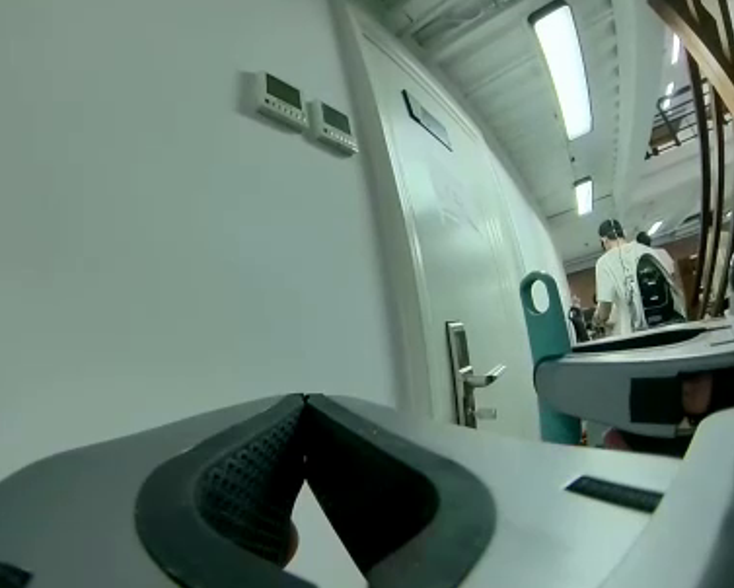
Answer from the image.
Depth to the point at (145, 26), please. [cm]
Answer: Depth: 20.8 centimetres.
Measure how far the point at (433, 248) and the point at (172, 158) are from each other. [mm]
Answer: Best guess: 561 millimetres.
